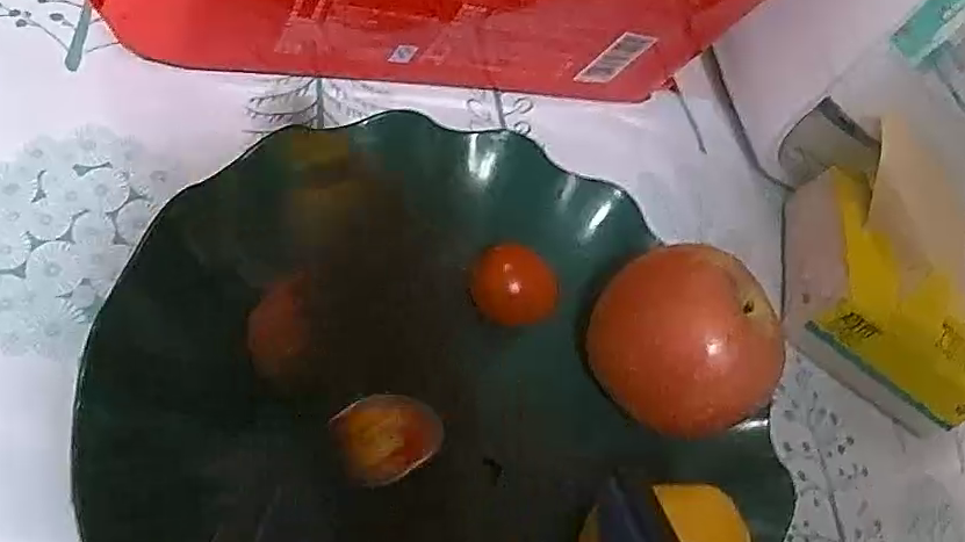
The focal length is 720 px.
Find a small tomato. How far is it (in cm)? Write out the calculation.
Pixel: (515, 284)
Endpoints: (470, 284), (559, 284)
Span in the image = 559 - 470 = 89 px
True span ~ 3.1 cm
Depth = focal length * true span / span in the image = 720 * 3.1 / 89 = 25.1 cm
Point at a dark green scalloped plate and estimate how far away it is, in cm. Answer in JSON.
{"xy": [164, 381], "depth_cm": 18.4}
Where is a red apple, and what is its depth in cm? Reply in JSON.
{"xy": [683, 340], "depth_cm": 21.8}
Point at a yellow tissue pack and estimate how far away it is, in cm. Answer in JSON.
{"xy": [895, 311], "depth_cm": 29.0}
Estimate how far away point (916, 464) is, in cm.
33.1
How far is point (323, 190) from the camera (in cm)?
23.0
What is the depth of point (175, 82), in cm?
24.9
